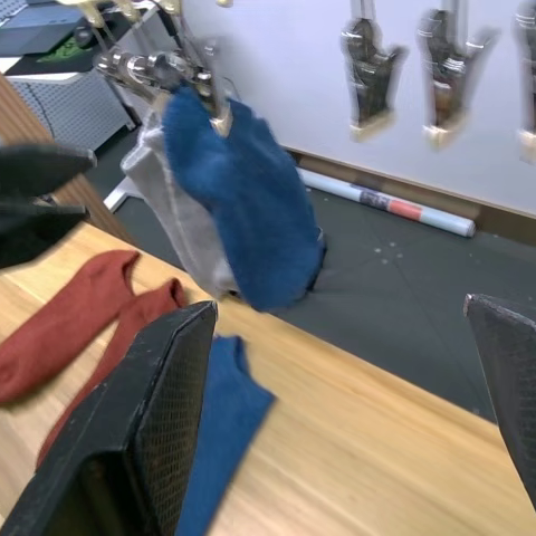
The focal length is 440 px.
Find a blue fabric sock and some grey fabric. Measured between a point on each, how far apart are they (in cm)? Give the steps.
Blue fabric sock: pixel (241, 175), depth ≈ 28.5 cm
Grey fabric: pixel (187, 222), depth ≈ 34.7 cm
Offset in the image plane ≈ 5.8 cm
Depth offset = 34.7 - 28.5 = 6.2 cm
Distance = sqrt(offset in the image plane^2 + depth offset^2) = sqrt(5.8^2 + 6.2^2) = 8.5 cm
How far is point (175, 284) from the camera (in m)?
0.411
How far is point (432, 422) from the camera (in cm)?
29.7
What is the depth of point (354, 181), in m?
1.328
